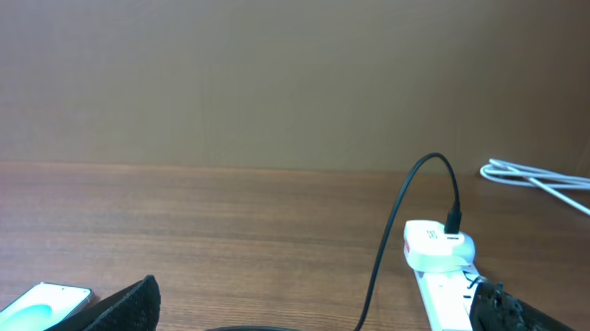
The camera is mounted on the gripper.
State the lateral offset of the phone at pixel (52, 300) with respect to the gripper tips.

That's 26.3cm left.

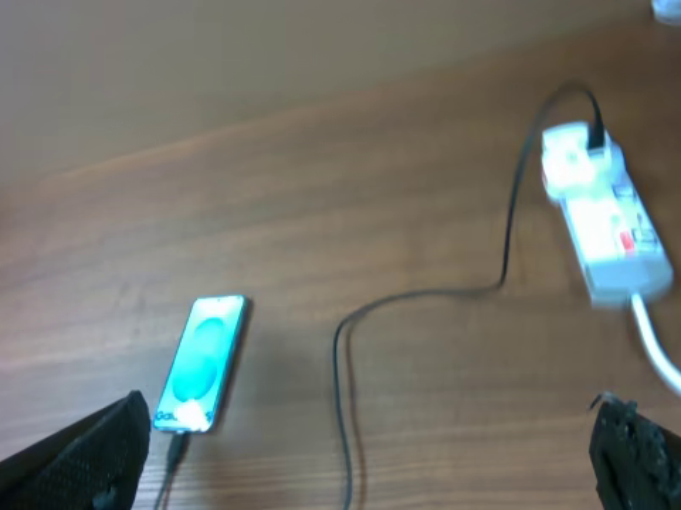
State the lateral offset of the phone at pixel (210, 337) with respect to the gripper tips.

That's 17.1cm left.

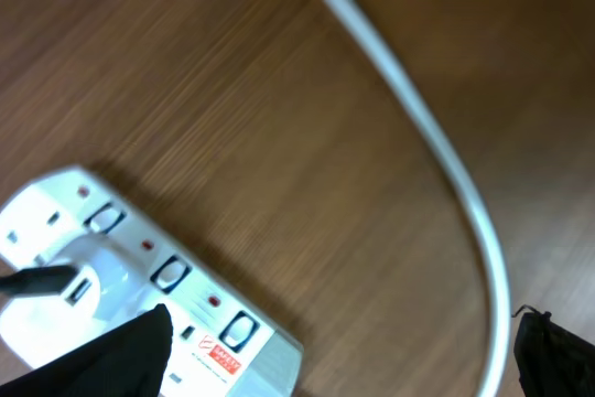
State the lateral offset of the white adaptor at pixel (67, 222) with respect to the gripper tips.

That's 16.6cm left.

